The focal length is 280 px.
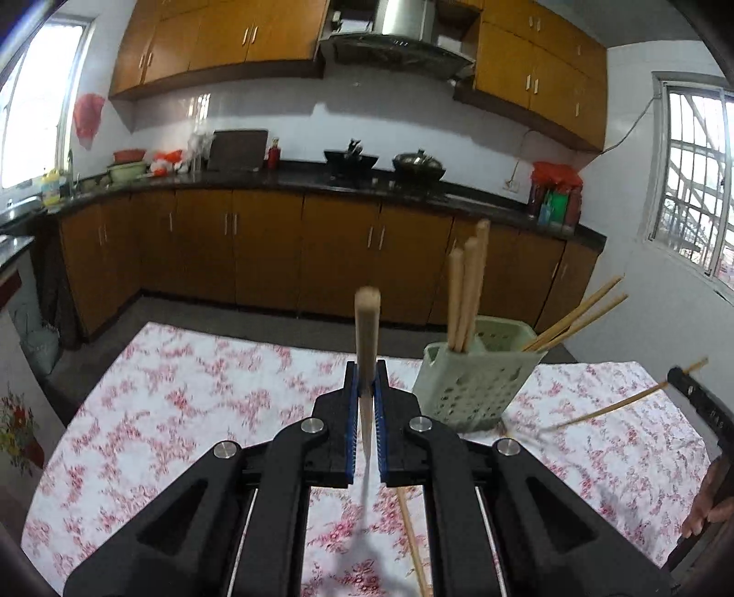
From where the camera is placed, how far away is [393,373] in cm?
41.5

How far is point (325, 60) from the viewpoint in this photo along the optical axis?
1305 mm

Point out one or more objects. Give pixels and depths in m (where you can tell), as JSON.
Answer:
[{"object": "table", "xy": [183, 389], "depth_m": 0.305}, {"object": "utensil holder", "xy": [471, 389], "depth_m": 0.281}, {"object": "lone chopstick", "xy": [413, 543]}]

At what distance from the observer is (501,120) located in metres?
1.552

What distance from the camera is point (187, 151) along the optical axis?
4.919 ft

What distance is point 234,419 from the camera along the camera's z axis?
290 mm

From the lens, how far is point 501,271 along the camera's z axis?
1.482m

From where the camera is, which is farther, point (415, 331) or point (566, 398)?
point (415, 331)

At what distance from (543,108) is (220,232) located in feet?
6.693

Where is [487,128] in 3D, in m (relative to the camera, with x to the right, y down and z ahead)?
(0.846, -1.182, 1.587)

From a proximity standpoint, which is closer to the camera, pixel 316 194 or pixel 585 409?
pixel 585 409

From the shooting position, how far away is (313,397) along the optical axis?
34.8cm

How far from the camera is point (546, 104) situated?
1.173 m

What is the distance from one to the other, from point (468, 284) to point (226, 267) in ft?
4.900

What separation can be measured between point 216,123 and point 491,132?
1.930 metres

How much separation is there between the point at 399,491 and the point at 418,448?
0.235 meters

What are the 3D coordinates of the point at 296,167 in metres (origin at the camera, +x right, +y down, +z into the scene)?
(-0.458, -0.859, 1.688)

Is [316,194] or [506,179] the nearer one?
[316,194]
